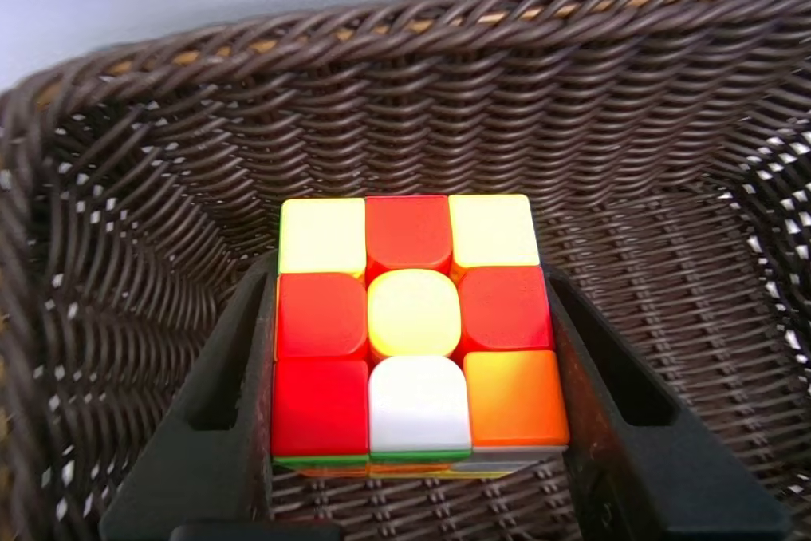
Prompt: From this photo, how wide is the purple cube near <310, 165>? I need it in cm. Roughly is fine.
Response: Not in this picture.

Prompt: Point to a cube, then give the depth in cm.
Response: <412, 328>, 11 cm

